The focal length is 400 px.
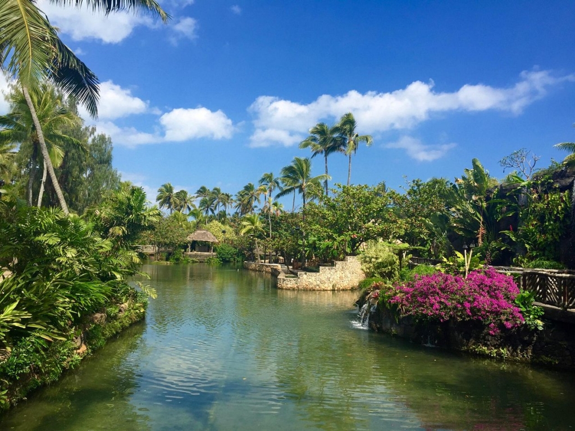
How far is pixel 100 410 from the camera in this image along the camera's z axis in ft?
26.1

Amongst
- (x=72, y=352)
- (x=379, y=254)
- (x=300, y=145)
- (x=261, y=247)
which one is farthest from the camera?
(x=261, y=247)

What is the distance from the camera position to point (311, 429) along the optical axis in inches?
287

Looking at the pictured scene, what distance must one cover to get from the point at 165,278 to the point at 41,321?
28165mm

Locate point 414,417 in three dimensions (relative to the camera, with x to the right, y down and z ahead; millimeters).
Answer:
(2487, 3976, 7832)

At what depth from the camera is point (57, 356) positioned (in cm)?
920

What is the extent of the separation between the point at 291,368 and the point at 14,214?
8914 mm

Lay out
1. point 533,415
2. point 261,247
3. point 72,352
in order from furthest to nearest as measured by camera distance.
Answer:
point 261,247 > point 72,352 > point 533,415

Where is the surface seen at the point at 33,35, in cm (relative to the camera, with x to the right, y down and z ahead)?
(-570, -406, 897)

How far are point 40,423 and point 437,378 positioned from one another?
880 cm

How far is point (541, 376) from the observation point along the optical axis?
400 inches

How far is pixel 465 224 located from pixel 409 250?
6.09 metres

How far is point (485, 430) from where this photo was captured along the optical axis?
7.23 m

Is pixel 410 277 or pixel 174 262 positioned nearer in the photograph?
pixel 410 277

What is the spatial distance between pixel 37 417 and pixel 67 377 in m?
2.35

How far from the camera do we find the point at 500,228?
25141 millimetres

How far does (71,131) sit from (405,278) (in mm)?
30132

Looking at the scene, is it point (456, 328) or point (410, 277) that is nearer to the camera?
point (456, 328)

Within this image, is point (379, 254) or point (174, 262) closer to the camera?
point (379, 254)

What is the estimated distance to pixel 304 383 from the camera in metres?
9.80

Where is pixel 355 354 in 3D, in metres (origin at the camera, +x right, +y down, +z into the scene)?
(2.10, 4.34, 12.39)

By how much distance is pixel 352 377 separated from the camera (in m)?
10.3

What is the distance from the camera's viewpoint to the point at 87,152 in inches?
1220
